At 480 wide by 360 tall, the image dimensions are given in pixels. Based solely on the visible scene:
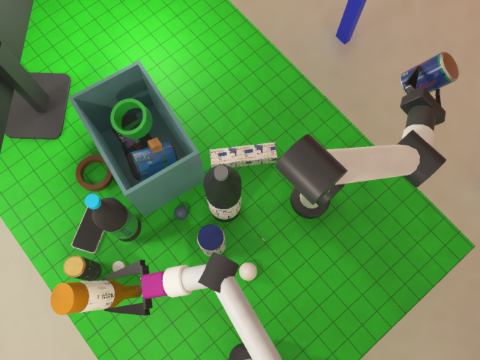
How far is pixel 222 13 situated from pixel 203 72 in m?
0.227

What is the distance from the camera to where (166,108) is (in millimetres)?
1038

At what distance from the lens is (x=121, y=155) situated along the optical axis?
1.228m

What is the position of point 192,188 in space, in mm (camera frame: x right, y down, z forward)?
(-136, 25, 1202)

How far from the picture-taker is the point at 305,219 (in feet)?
3.861

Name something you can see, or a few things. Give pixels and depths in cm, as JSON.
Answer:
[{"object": "can", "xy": [82, 268], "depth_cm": 100.1}, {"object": "monitor", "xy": [14, 76], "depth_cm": 108.2}]

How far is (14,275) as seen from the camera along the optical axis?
1.843 m

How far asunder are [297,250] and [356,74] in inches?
51.88

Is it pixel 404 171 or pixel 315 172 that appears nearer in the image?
pixel 315 172

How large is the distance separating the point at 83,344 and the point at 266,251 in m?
1.070

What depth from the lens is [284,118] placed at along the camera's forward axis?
126.9 centimetres

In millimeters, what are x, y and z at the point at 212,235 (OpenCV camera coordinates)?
(-68, 136, 1041)

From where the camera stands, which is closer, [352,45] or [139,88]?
[139,88]

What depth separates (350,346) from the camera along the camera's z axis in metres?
1.078

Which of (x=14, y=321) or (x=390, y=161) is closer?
(x=390, y=161)

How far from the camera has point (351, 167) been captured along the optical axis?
72.5 cm

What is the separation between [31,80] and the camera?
3.838 feet

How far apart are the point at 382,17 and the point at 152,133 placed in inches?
63.62
